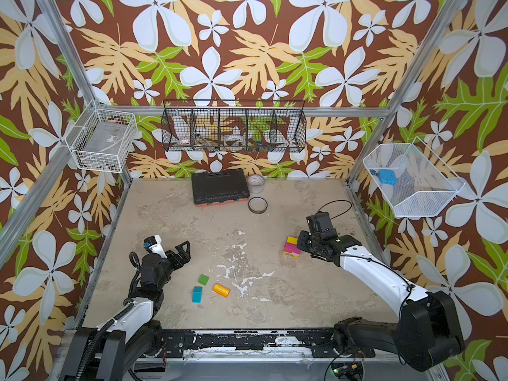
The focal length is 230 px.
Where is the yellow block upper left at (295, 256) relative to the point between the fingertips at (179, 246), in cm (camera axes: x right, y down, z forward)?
45.6, 5.1, 5.1
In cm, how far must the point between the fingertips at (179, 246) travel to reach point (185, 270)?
11.8
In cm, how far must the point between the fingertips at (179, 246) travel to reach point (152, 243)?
13.2
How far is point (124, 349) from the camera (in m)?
0.447
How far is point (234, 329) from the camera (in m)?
0.797
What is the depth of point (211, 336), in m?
0.776
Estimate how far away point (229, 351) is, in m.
0.746
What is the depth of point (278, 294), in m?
0.864
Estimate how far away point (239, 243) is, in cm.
99.0
